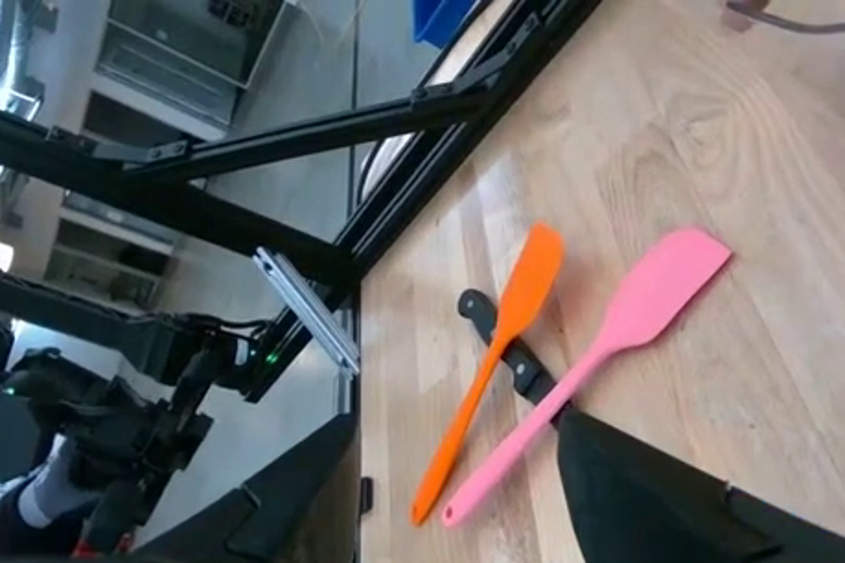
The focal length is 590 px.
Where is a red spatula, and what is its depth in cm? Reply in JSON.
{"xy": [682, 264], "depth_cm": 27.2}
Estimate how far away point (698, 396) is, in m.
0.249
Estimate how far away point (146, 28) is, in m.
4.818
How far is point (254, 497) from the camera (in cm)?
7.1
